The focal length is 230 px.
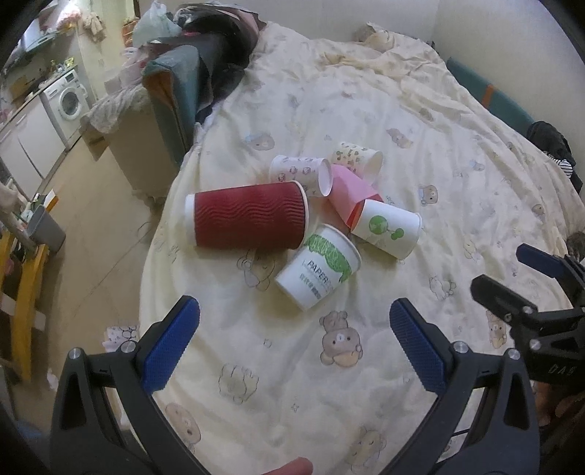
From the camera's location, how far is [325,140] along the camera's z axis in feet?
1.42

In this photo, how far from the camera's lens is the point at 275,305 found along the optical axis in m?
0.26

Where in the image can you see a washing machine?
(69, 102)

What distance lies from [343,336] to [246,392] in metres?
0.13

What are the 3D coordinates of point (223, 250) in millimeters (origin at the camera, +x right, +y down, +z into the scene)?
(-86, 19, 265)

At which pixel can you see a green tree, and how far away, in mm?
(385,228), 267 mm

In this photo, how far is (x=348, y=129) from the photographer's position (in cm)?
45.8

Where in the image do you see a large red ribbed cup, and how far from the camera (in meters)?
(249, 215), 0.230 meters

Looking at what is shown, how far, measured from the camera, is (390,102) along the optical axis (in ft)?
1.90

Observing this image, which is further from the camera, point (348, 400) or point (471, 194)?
point (471, 194)

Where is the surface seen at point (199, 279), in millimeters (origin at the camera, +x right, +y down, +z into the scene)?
(-108, 51, 238)

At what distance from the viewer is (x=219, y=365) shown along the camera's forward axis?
0.19 metres

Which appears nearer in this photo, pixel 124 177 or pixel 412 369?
pixel 412 369

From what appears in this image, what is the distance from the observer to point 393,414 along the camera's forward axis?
179mm

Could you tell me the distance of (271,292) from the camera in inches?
10.51

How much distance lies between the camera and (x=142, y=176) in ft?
2.45

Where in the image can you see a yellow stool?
(22, 292)

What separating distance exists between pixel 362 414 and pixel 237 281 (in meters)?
0.21

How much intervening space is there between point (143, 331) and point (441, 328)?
1.298 ft

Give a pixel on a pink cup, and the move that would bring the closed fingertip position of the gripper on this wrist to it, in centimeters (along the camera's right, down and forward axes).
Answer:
(347, 193), offset (7.3, -9.0, 16.6)

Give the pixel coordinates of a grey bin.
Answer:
(45, 228)

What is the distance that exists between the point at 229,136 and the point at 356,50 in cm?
105.4

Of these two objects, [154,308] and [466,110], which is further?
[466,110]
